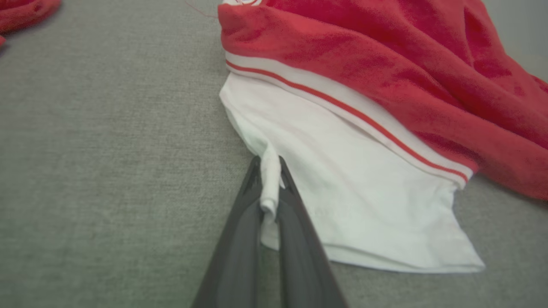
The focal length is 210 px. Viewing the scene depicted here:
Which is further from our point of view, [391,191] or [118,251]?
[391,191]

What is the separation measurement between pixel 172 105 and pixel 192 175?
5.0cm

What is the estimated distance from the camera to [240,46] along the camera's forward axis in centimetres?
12.5

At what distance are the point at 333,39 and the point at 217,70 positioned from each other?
8.2cm

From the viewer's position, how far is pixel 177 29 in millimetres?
180

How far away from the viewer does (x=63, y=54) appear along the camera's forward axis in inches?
5.59

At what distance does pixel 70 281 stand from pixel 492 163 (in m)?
0.209

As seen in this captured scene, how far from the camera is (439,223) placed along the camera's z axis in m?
0.102

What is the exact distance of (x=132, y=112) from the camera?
118mm

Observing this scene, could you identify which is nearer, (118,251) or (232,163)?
(118,251)

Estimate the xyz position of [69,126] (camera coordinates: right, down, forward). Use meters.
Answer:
(-0.109, -0.012, 0.108)

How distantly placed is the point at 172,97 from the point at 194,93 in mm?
13

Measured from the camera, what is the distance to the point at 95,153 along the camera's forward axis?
0.333 feet

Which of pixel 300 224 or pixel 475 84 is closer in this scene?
pixel 300 224

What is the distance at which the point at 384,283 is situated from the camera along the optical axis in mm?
89

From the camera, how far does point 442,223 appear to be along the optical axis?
0.336 feet

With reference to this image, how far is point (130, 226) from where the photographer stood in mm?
87

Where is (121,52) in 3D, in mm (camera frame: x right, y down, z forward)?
(-112, -72, 150)

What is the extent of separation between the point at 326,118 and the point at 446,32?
0.082 meters

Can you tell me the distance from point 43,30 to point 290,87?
0.211 m

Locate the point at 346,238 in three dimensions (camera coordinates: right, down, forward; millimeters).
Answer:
(32, 40, 92)

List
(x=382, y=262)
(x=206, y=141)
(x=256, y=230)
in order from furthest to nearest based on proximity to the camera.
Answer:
(x=206, y=141), (x=382, y=262), (x=256, y=230)

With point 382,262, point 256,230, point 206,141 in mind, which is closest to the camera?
point 256,230
